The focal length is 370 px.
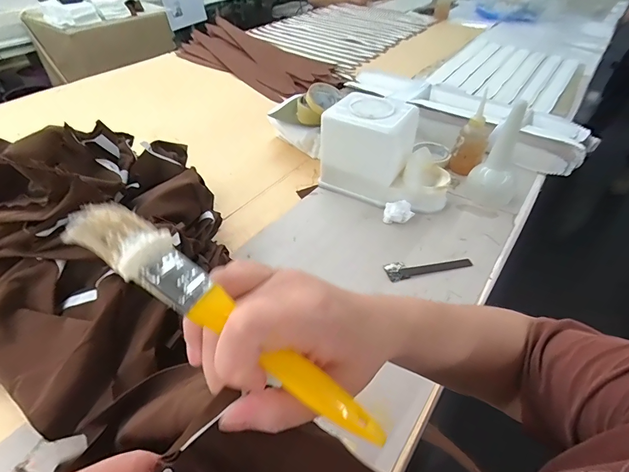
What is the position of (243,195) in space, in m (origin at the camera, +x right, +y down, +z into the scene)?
(-0.169, -0.095, 0.873)

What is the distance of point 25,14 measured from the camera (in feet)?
5.450

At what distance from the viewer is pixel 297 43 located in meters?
1.482

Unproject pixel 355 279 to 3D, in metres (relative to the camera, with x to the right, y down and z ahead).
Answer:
(0.066, 0.069, 0.597)

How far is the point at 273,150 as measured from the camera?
0.904m

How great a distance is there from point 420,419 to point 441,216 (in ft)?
1.292

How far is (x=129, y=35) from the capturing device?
6.438 feet

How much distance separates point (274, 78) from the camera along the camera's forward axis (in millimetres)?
1146

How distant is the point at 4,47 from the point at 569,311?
11.159 feet

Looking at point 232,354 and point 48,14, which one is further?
point 48,14

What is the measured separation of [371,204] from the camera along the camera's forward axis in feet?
2.387

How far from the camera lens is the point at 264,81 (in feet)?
3.793

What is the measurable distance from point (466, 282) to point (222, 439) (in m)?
0.495

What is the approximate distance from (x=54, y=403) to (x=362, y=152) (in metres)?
0.566

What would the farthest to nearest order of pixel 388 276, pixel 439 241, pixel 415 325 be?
pixel 439 241
pixel 388 276
pixel 415 325

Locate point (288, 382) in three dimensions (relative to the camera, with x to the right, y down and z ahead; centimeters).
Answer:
(-1.2, 6.7, 16.9)

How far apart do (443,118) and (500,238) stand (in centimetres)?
36.7

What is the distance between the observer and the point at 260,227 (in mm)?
672

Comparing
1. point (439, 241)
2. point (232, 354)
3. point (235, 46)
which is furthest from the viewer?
point (235, 46)

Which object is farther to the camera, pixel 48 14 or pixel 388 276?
pixel 48 14

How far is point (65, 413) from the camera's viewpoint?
0.362 meters

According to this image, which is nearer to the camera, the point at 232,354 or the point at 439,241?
the point at 232,354

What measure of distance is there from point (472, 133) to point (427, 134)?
147 millimetres
